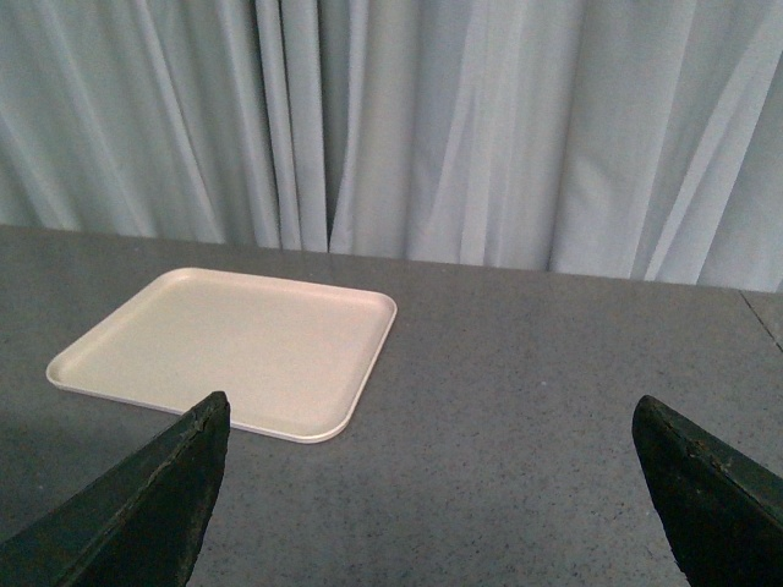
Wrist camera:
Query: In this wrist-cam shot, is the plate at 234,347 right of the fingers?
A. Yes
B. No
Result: B
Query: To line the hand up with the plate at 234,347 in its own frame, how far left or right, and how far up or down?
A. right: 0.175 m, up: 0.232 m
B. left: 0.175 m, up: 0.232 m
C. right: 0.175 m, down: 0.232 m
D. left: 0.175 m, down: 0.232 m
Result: D
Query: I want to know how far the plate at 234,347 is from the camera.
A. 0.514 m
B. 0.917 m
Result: A
